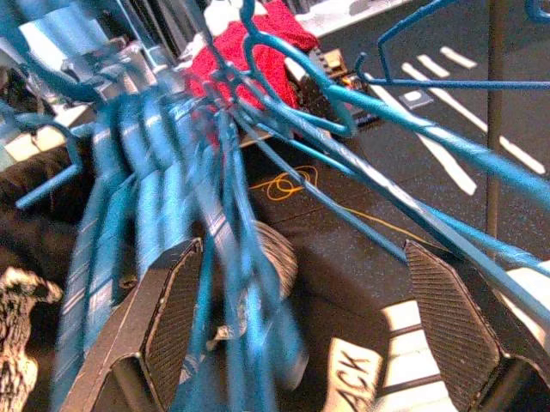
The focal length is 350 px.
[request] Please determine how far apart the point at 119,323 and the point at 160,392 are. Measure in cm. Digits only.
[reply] 1.7
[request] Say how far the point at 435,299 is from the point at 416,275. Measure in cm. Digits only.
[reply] 1.3
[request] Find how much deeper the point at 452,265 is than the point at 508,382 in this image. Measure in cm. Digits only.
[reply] 2.0
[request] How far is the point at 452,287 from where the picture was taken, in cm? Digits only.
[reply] 8.4
